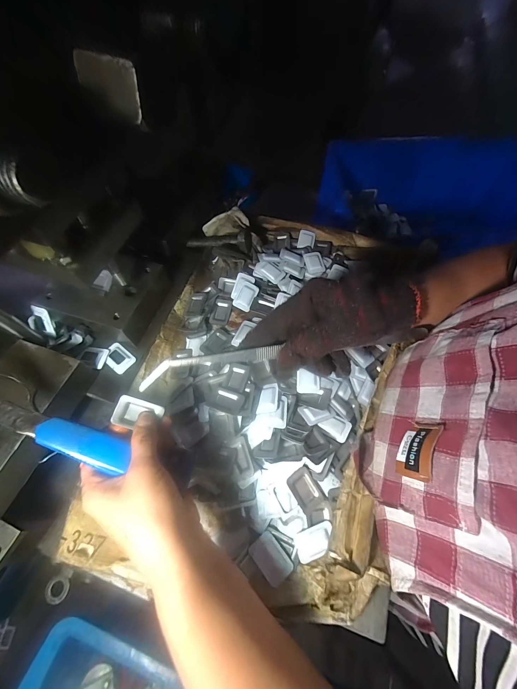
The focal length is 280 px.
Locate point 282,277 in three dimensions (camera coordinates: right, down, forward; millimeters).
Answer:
(35, -98, 404)

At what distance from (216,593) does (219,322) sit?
0.282 meters

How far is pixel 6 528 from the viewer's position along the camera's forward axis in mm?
254

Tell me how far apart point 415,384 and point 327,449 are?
10.6cm

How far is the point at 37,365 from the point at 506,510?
0.401m

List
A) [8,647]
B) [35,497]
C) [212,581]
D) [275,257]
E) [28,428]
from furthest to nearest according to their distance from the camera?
[8,647]
[275,257]
[35,497]
[28,428]
[212,581]

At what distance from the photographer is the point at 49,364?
0.292 meters

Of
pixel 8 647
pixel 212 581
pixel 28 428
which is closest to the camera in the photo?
pixel 212 581

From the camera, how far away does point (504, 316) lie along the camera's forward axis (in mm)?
214

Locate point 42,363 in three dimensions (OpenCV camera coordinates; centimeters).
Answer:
(-22.7, 2.0, 29.2)

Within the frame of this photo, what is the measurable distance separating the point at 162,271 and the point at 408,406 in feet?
1.047

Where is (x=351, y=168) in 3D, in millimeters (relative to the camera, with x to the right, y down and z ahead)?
(254, -478, 756)

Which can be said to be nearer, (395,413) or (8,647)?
(395,413)

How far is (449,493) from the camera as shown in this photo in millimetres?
182

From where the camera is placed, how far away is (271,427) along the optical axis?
29.3 cm

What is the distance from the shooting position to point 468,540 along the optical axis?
17.4cm

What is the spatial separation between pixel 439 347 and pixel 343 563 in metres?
0.205

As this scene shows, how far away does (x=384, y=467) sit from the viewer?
24.5 centimetres

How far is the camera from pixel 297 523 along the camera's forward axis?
279 mm

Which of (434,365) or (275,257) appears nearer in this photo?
(434,365)

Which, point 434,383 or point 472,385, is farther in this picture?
point 434,383

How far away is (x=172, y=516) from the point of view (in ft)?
0.636

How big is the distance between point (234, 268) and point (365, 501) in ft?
1.076
